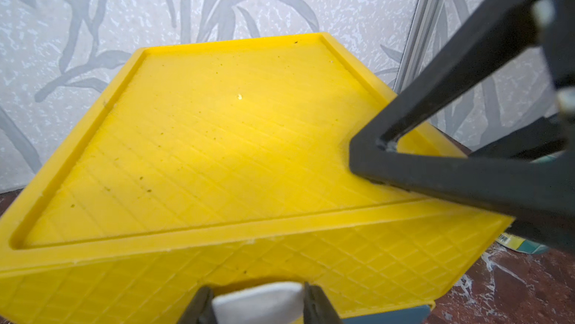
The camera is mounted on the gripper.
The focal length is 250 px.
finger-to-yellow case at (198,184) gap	5 cm
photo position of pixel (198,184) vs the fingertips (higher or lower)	higher
